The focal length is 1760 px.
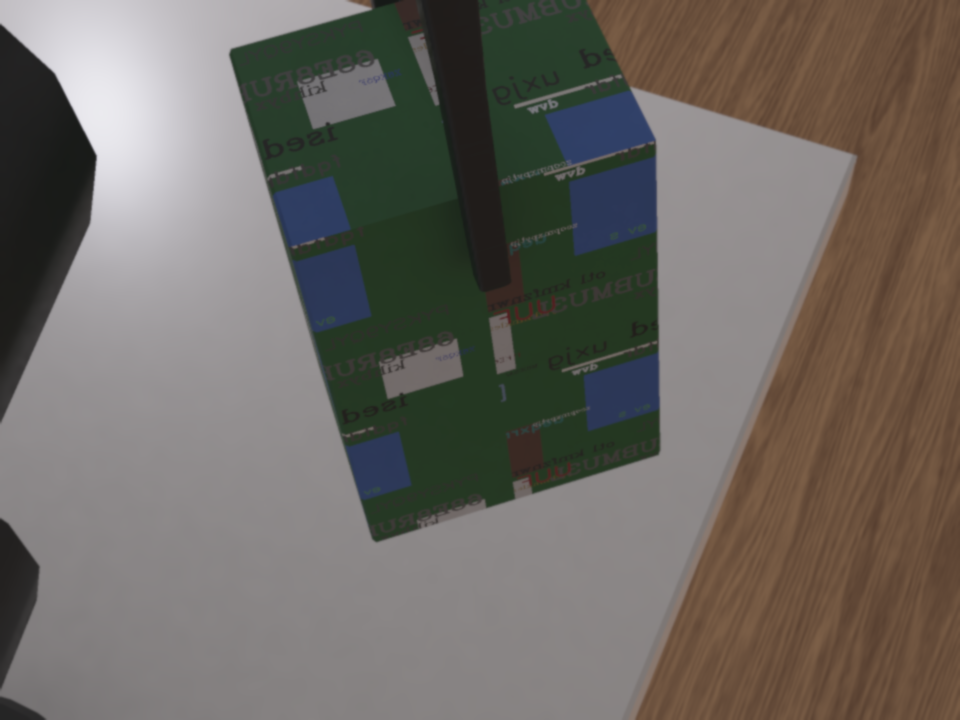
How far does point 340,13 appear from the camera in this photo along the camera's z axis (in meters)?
0.857

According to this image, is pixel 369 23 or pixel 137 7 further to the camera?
pixel 137 7

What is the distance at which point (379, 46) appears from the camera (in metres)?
0.387

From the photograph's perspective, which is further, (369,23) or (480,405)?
(480,405)

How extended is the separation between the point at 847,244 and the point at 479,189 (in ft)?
5.368

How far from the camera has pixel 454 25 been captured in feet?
1.039

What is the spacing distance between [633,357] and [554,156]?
7.6cm

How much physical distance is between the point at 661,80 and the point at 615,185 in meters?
1.745

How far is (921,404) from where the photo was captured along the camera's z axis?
1.804m

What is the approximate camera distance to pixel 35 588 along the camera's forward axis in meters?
0.501

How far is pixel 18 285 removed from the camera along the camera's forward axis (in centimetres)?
32.2

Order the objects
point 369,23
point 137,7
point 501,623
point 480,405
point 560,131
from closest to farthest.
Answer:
point 560,131, point 369,23, point 480,405, point 501,623, point 137,7

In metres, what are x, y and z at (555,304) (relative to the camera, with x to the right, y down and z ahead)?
(0.017, -0.013, 0.398)

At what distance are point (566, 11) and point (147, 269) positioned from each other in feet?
1.331

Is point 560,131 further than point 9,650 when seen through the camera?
No

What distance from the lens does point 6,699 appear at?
1.976 ft

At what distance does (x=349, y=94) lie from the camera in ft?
1.246

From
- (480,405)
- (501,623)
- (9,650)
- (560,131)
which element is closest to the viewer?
(560,131)

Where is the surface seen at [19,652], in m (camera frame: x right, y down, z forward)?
(-0.170, 0.108, 0.648)

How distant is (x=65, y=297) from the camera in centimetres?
74.9

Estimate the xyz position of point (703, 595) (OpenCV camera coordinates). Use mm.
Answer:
(212, 223, 1667)

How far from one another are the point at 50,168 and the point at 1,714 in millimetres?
317
